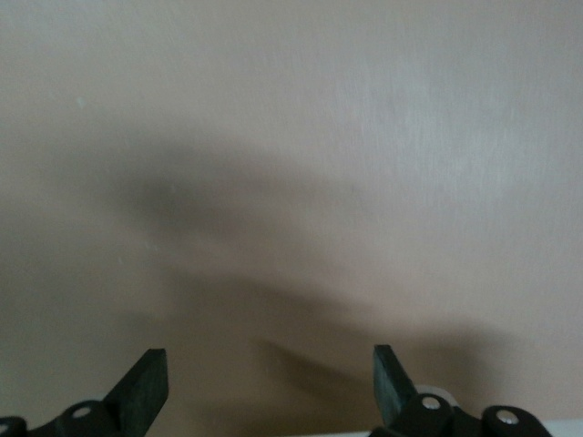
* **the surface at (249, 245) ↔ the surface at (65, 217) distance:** 10cm
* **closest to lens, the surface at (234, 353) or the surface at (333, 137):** the surface at (333, 137)
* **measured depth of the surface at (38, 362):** 21cm
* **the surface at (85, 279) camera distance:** 20cm
